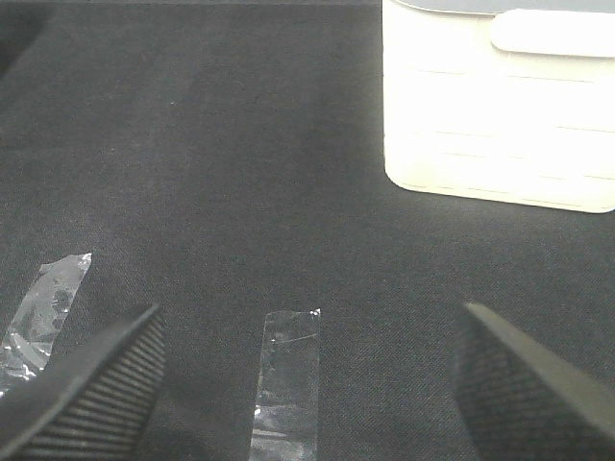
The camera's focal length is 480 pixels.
cream basket pixel: column 499, row 115
